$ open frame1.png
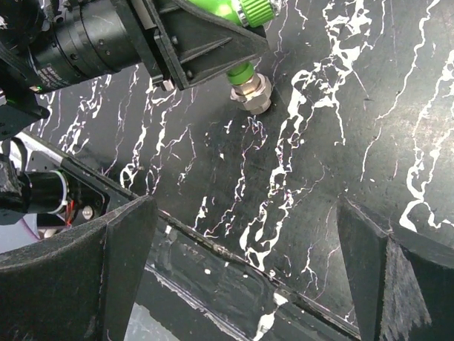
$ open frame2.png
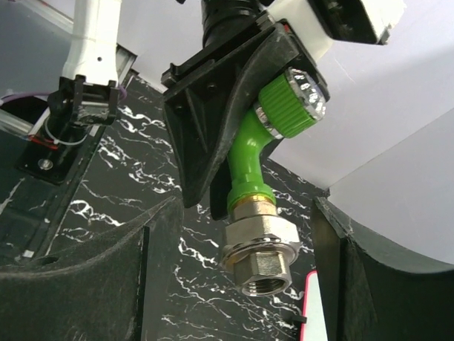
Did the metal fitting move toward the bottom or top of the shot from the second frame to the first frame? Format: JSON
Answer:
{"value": "top"}
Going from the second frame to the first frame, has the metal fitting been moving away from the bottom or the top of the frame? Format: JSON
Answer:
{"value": "the bottom"}
